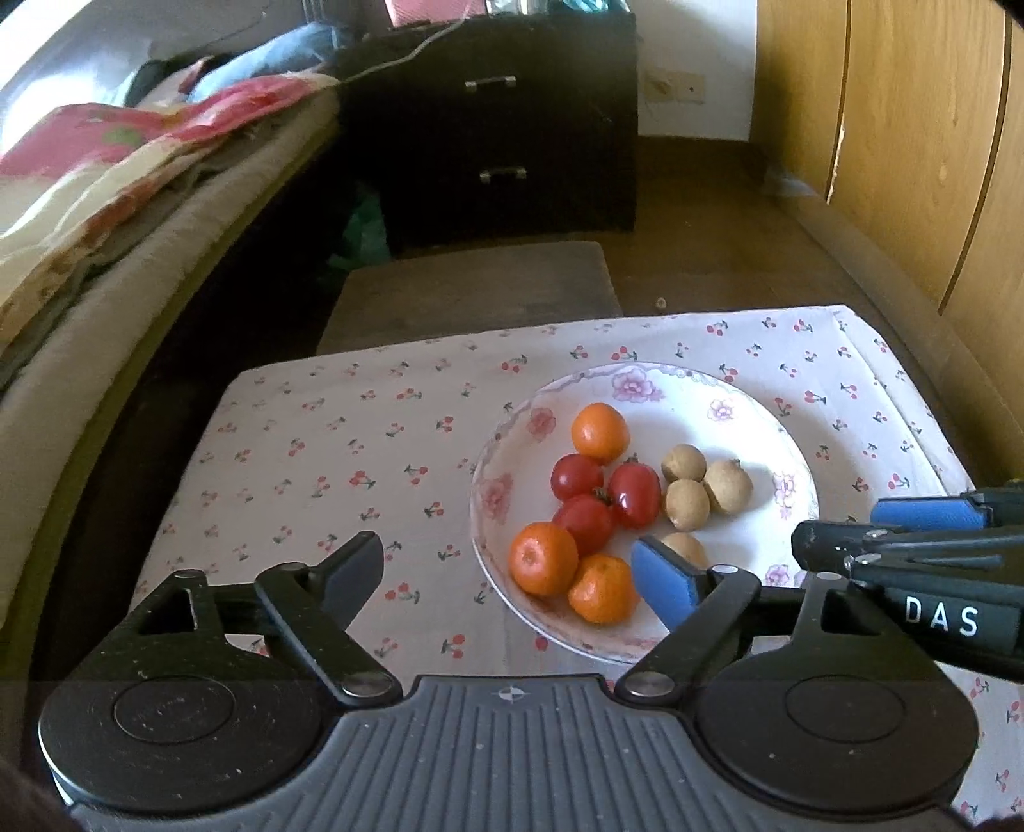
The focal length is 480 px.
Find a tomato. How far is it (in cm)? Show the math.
Position in the image: (634, 486)
Opposite edges: (634, 462), (634, 528)
Apparent size = 528 - 462 = 66 px
Real size ≈ 3.5 cm
Depth = focal length · real size / apparent size = 480 · 3.5 / 66 = 25.5 cm
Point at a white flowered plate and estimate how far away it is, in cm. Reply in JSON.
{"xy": [666, 402], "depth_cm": 29.1}
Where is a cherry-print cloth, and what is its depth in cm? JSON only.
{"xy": [314, 452], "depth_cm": 32.0}
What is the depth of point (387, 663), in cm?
22.0
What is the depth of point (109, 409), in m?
0.273
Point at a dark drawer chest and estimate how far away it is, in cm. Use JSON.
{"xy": [506, 128], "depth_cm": 78.9}
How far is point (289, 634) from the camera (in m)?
0.071
